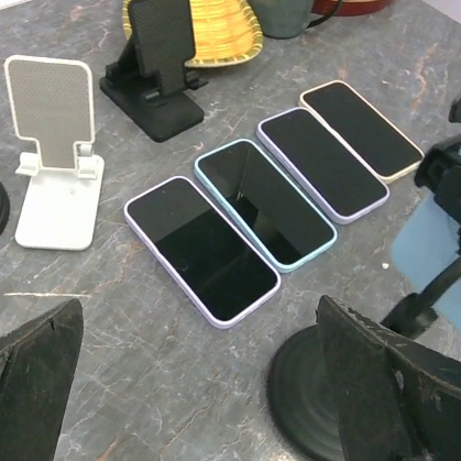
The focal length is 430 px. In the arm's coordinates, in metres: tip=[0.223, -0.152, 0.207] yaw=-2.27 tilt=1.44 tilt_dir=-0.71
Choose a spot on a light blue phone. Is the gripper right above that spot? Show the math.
Light blue phone: at (272, 212)
Going straight down, the gripper lands at: (176, 421)
Error right in the picture ~ 0.085 m
Error up in the picture ~ 0.189 m
Picture right, in the arm's axes = (cos(yaw), sin(yaw)) = (cos(-2.27), sin(-2.27)) = (-0.644, -0.765)
Picture up, in the arm's axes = (-sin(yaw), cos(yaw)) = (0.765, -0.644)
Move = error right * picture right + error up * picture up = 0.085 * (-0.644, -0.765) + 0.189 * (0.765, -0.644) = (0.090, -0.187) m
Target = tip + move = (0.223, -0.152) + (0.090, -0.187) = (0.313, -0.339) m
Length of the move = sqrt(0.090**2 + (-0.187)**2) = 0.208 m
Lined up (within 0.02 m)? 0.208 >= 0.02, so no
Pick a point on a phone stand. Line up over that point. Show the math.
Phone stand: at (165, 17)
Going straight down, the gripper lands at: (176, 421)
Error right in the picture ~ -0.026 m
Error up in the picture ~ 0.329 m
Picture right, in the arm's axes = (cos(yaw), sin(yaw)) = (cos(-2.27), sin(-2.27)) = (-0.644, -0.765)
Picture up, in the arm's axes = (-sin(yaw), cos(yaw)) = (0.765, -0.644)
Move = error right * picture right + error up * picture up = -0.026 * (-0.644, -0.765) + 0.329 * (0.765, -0.644) = (0.268, -0.192) m
Target = tip + move = (0.223, -0.152) + (0.268, -0.192) = (0.491, -0.344) m
Length of the move = sqrt(0.268**2 + (-0.192)**2) = 0.330 m
Lined up already (within 0.02 m)? 0.330 >= 0.02, so no
